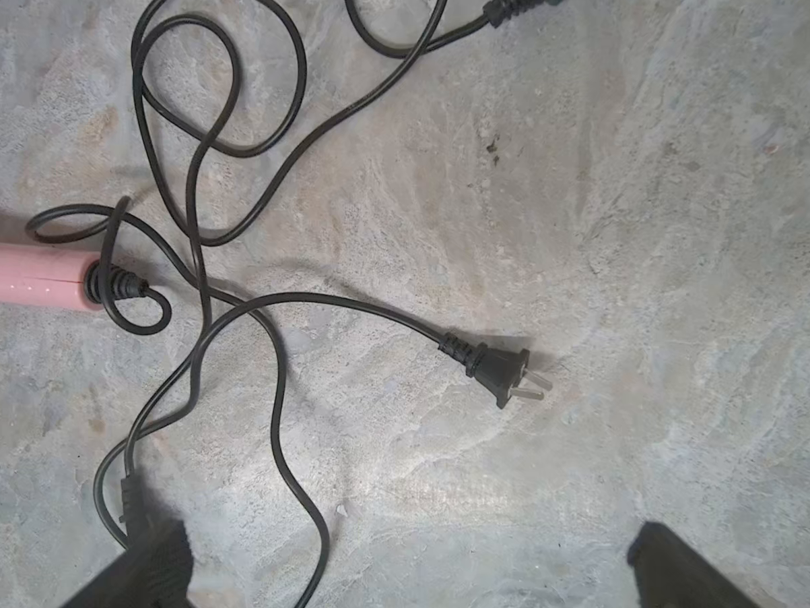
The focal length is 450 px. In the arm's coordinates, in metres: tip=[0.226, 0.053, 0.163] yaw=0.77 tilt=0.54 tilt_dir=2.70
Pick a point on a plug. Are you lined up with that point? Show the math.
Plug: at (503, 371)
Going straight down, the gripper lands at: (469, 393)
Error right in the picture ≈ 0.018 m
Error up in the picture ≈ 0.014 m
Picture right, in the arm's axes = (cos(yaw), sin(yaw)) = (cos(0.77), sin(0.77)) = (0.718, 0.696)
Picture up, in the arm's axes = (-sin(yaw), cos(yaw)) = (-0.696, 0.718)
Move = error right · picture right + error up · picture up = 0.018 · (0.718, 0.696) + 0.014 · (-0.696, 0.718) = (0.003, 0.023) m
Goal = tip + move = (0.226, 0.053) + (0.003, 0.023) = (0.229, 0.076) m
Length of the move = √(0.003² + 0.023²) = 0.023 m
Lined up (within 0.02 m)? 0.023 ≥ 0.02, so no
